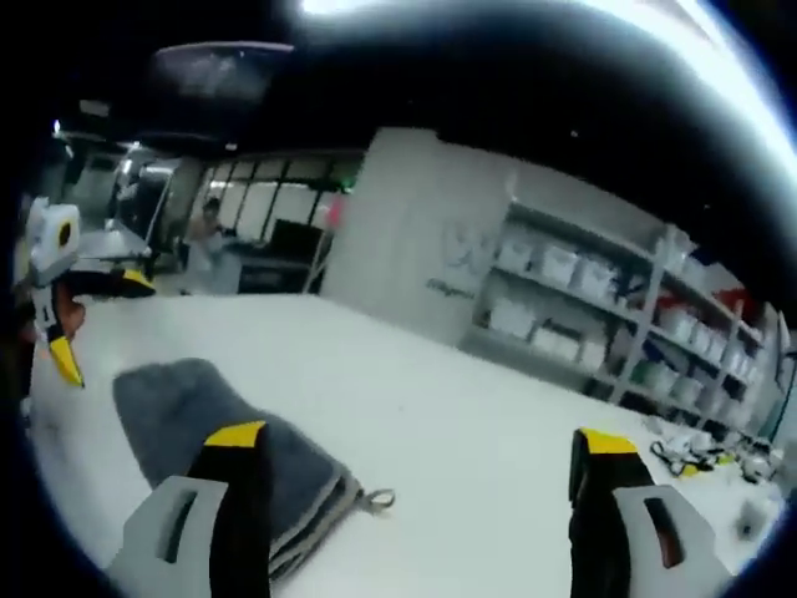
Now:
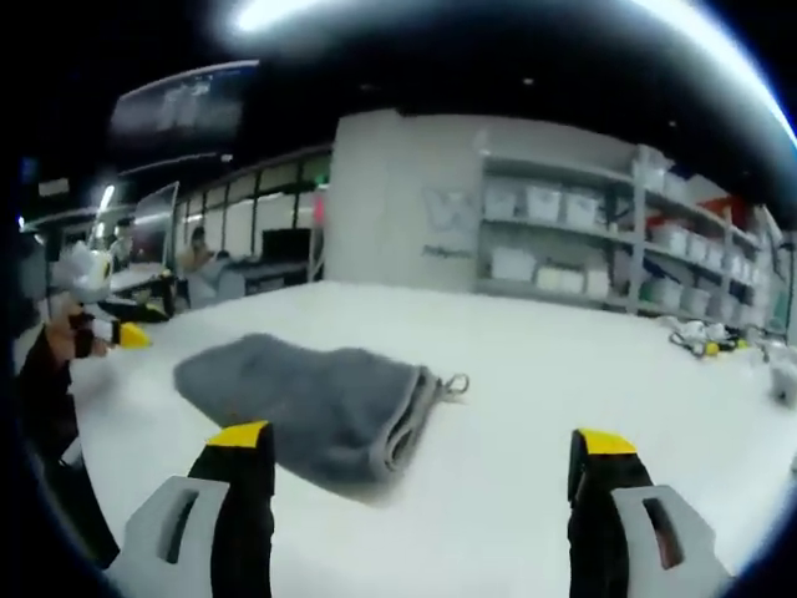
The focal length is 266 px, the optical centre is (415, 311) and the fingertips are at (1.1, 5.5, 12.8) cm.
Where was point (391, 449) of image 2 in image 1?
[275, 567]
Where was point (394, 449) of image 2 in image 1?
[280, 564]
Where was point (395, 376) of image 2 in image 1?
[312, 475]
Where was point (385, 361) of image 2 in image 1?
[307, 449]
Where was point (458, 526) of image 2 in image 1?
out of view
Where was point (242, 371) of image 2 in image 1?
[172, 410]
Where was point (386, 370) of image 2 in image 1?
[305, 463]
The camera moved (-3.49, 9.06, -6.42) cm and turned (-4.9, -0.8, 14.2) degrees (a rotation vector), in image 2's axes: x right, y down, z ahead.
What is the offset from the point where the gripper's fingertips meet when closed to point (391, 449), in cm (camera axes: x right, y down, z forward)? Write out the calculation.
Same point in image 1: (275, 567)
Lens distortion: too large to triangulate
Depth: about 18.1 cm
Right of the camera: about -1.8 cm
Down from the camera: about 10.4 cm
Offset = (right, down, depth) - fingertips = (-1.8, 10.4, 18.1) - (1.1, 5.5, 12.8) = (-2.9, 4.9, 5.3) cm
Between the fingers? no
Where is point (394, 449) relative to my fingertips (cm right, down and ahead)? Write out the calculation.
Same point in image 1: (280, 564)
Lens distortion: too large to triangulate
Depth: about 18.9 cm
Right of the camera: about -1.7 cm
Down from the camera: about 10.9 cm
Offset = (right, down, depth) - fingertips = (-1.7, 10.9, 18.9) - (1.1, 5.5, 12.8) = (-2.8, 5.4, 6.1) cm
Between the fingers? no
